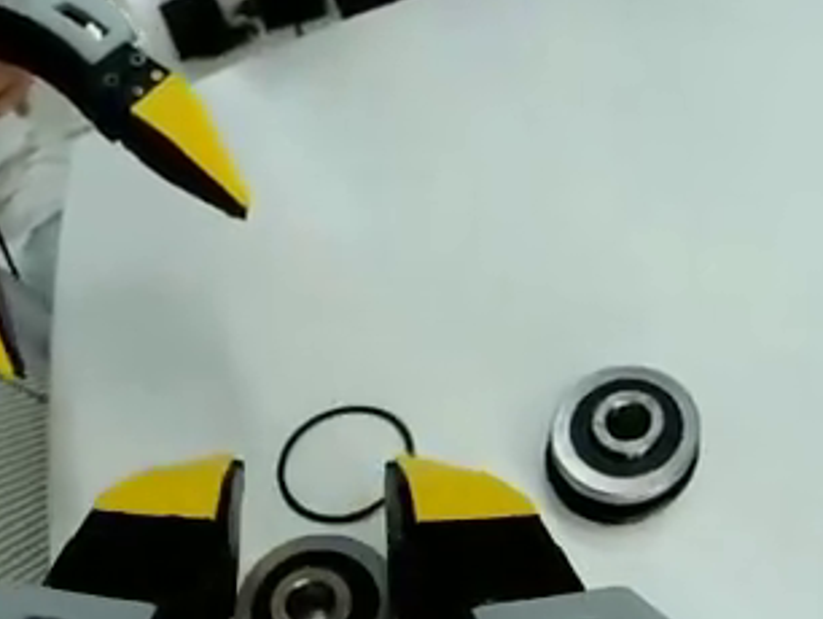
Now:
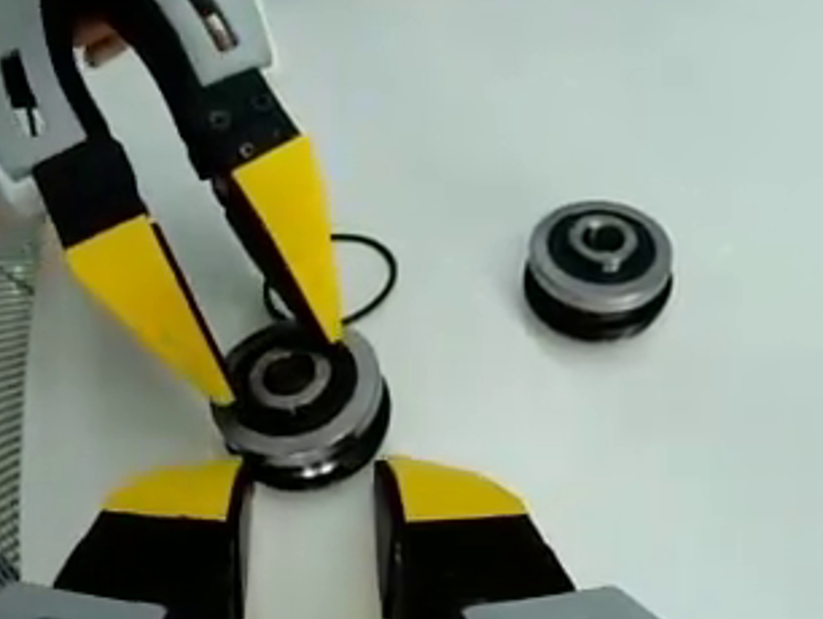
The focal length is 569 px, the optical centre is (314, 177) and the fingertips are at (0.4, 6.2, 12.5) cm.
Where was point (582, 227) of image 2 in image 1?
[606, 408]
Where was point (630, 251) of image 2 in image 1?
[656, 429]
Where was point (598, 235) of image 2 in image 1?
[622, 414]
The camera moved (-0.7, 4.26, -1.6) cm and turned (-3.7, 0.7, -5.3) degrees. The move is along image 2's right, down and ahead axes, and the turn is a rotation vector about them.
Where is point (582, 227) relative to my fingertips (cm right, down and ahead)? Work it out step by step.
Same point in image 1: (606, 408)
Lens distortion: too large to triangulate
Depth by eye ≈ 14.5 cm
Right of the camera ≈ 7.4 cm
Down from the camera ≈ 1.4 cm
From the fingertips = (right, down, depth) - fingertips = (7.4, 1.4, 14.5) - (0.4, 6.2, 12.5) = (7.0, -4.8, 2.0) cm
Between the fingers? no
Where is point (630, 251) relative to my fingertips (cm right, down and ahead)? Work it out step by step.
Same point in image 1: (656, 429)
Lens distortion: too large to triangulate
Depth by eye ≈ 13.3 cm
Right of the camera ≈ 8.4 cm
Down from the camera ≈ 2.0 cm
From the fingertips = (right, down, depth) - fingertips = (8.4, 2.0, 13.3) - (0.4, 6.2, 12.5) = (8.0, -4.2, 0.8) cm
Between the fingers? no
